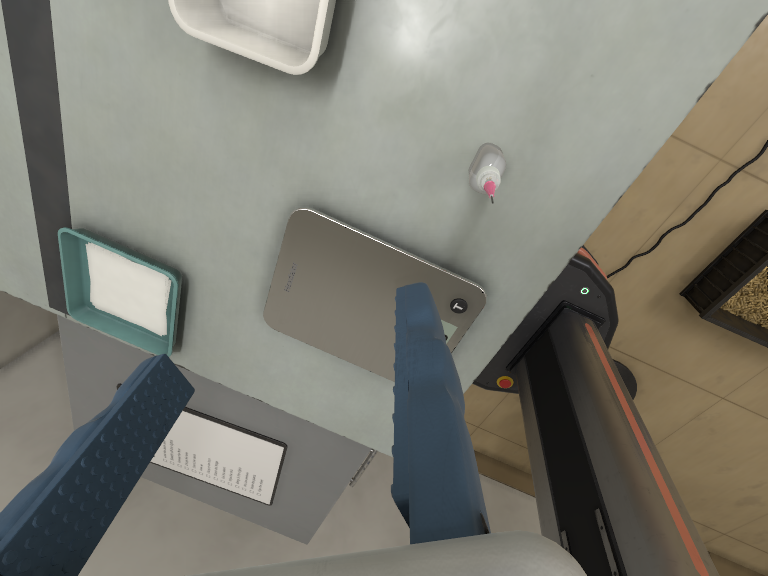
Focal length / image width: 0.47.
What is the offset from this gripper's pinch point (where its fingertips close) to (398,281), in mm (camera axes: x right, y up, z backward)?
(8, 16, -253)

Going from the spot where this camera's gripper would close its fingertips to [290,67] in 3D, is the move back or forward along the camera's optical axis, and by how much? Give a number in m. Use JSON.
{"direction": "forward", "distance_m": 0.139}

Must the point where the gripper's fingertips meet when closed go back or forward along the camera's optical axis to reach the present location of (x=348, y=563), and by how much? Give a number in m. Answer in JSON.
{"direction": "back", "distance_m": 0.086}

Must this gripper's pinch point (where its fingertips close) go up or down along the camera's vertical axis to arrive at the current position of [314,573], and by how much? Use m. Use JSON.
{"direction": "down", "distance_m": 0.030}

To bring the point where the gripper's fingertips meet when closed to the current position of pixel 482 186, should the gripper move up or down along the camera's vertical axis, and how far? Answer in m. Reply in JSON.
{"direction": "up", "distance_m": 0.083}

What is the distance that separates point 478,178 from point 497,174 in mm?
13

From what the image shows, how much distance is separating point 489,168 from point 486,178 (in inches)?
0.40

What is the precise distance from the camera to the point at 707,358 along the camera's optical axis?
1.219 m

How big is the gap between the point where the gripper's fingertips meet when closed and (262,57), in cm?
24.6

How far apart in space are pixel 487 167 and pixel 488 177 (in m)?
0.012

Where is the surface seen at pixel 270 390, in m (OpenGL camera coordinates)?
(-0.165, -0.149, -0.545)

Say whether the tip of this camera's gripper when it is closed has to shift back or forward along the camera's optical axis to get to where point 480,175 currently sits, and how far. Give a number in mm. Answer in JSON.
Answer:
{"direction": "forward", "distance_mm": 137}

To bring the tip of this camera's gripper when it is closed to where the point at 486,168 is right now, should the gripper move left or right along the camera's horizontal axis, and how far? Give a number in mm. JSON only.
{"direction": "right", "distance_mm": 69}

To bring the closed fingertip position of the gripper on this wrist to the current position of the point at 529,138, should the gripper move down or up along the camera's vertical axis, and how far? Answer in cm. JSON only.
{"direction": "up", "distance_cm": 13.5}

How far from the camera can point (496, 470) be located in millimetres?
1618

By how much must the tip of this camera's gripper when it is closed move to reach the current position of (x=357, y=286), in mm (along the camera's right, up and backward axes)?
(-36, 11, -266)

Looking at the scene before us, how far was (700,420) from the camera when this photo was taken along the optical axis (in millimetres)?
1351

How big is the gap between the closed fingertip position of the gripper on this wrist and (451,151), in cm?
24.0

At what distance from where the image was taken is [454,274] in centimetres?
37.5

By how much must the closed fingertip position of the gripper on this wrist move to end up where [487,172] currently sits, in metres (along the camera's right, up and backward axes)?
(0.068, 0.093, -0.135)
